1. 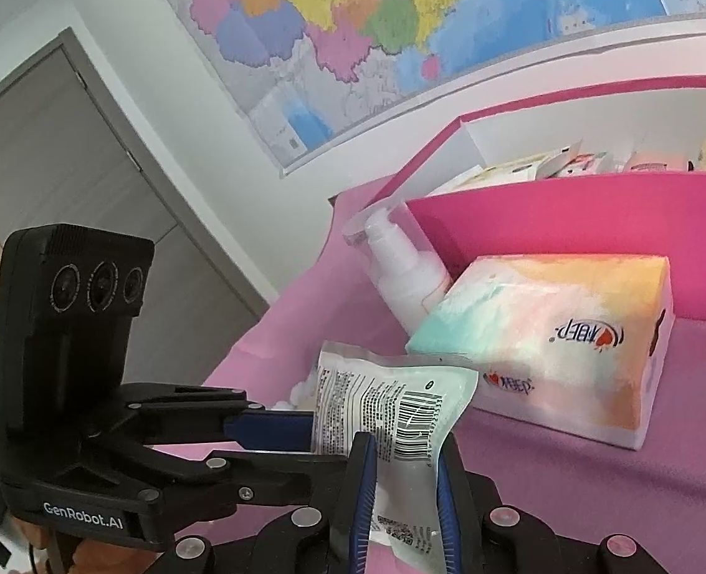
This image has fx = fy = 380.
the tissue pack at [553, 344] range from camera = 6in
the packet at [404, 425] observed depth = 4in
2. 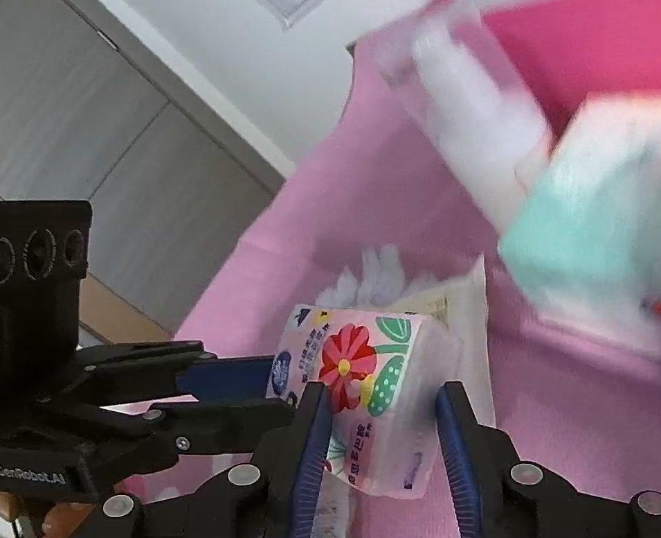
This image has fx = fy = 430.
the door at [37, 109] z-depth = 42in
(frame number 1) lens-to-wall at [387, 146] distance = 22in
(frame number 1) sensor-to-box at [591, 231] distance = 7in
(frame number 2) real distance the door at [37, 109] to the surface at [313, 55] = 39in
